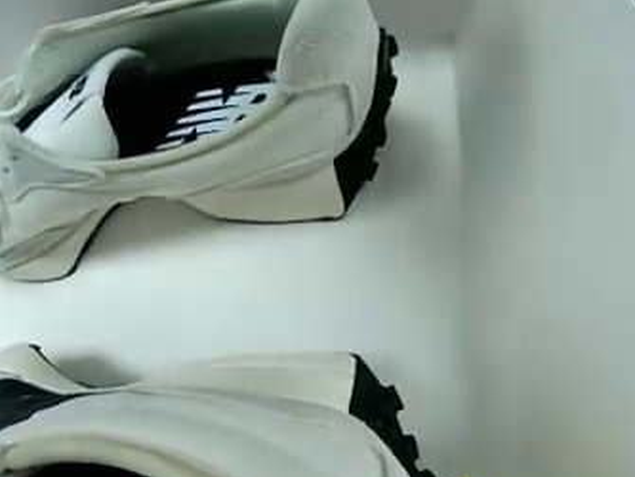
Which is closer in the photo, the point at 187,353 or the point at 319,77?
the point at 319,77

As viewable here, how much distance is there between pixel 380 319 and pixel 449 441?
0.071 metres

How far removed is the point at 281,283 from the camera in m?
0.197

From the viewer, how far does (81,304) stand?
0.690 feet

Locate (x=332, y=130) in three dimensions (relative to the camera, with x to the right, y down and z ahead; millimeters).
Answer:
(4, -37, 136)

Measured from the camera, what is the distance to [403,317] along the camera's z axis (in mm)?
186

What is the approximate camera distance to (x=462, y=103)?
0.644ft

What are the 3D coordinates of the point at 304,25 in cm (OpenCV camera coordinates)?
(-0.7, -5.9, 10.1)

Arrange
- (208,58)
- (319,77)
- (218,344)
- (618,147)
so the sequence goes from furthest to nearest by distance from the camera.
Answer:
1. (218,344)
2. (208,58)
3. (319,77)
4. (618,147)

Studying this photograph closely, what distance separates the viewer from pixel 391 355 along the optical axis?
18.3 cm

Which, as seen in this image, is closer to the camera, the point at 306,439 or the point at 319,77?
the point at 306,439

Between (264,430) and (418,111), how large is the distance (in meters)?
0.179

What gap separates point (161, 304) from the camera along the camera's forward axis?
0.203 metres

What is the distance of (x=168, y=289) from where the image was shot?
20.4 centimetres

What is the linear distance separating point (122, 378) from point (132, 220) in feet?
0.283

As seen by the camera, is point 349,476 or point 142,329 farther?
point 142,329

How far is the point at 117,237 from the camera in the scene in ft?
0.703

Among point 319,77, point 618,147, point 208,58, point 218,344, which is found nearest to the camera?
point 618,147

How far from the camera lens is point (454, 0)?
16.9 cm

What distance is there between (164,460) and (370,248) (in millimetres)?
144

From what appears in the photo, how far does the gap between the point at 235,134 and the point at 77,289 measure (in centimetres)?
15.9

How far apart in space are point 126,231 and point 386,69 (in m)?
0.160

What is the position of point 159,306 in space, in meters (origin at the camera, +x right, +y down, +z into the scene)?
(-0.086, 0.031, 0.203)
